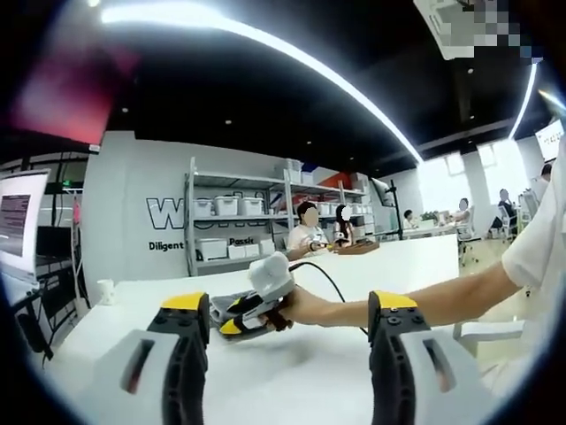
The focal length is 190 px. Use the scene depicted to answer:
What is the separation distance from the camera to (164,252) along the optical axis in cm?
225.3

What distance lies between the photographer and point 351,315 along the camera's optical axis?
0.761 ft

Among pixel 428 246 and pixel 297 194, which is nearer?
pixel 428 246

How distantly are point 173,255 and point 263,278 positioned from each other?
2.65 m

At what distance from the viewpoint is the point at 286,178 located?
3.00 metres

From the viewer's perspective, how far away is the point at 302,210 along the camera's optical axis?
81.90 inches

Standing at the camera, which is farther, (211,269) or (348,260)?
(211,269)

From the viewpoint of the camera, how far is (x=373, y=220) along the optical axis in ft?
16.04

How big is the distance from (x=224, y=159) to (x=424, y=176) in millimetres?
5700

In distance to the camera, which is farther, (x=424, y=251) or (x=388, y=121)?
(x=388, y=121)

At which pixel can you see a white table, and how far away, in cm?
[291,373], 20.6 cm

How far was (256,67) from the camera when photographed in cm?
179.4

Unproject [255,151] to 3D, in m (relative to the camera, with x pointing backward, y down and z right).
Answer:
(-3.606, -1.226, -0.632)

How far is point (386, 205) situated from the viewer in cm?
198.7

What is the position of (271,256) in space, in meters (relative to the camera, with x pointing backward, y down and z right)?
(-0.304, 0.073, -0.025)

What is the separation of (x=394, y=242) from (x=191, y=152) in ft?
10.63

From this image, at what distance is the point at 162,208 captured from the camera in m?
2.33

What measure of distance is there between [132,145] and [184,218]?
1.52m
